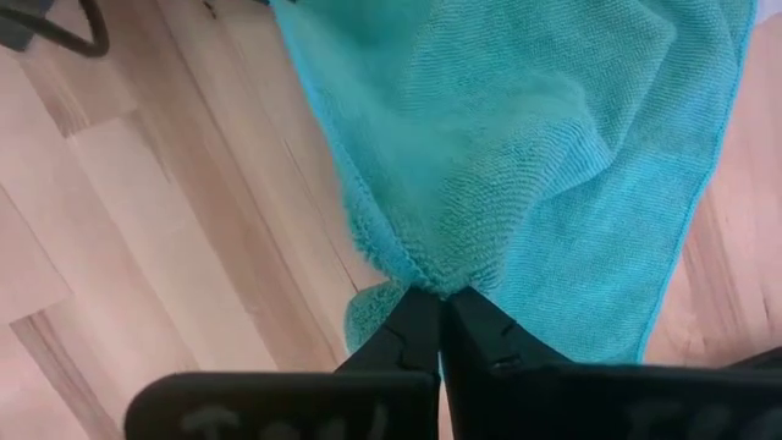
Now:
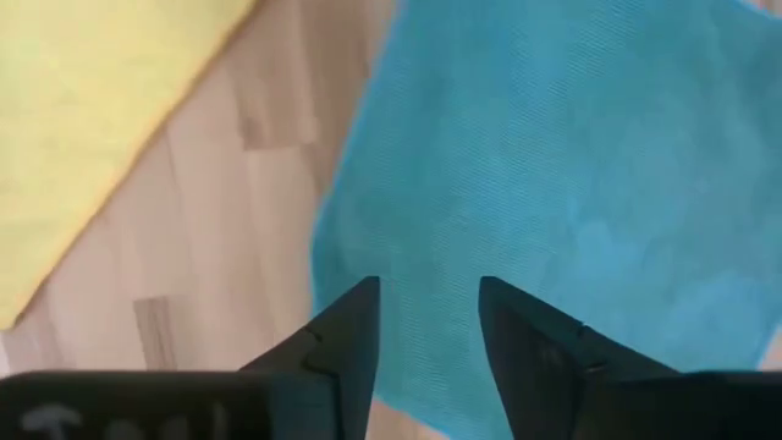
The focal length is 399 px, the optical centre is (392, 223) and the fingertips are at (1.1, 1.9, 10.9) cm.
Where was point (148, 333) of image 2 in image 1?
[34, 343]
